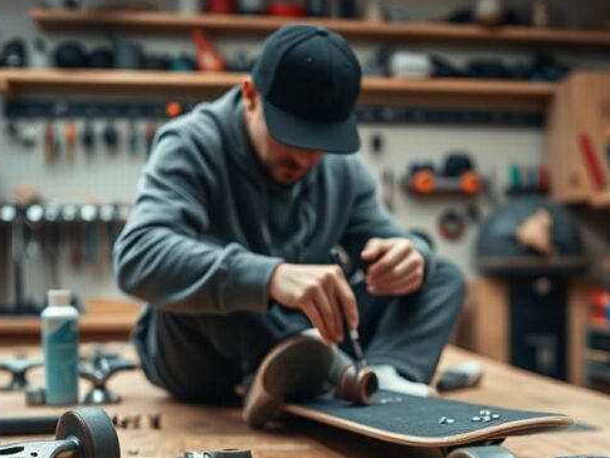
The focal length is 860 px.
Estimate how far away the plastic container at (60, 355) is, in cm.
189.3
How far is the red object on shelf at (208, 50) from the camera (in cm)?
449.6
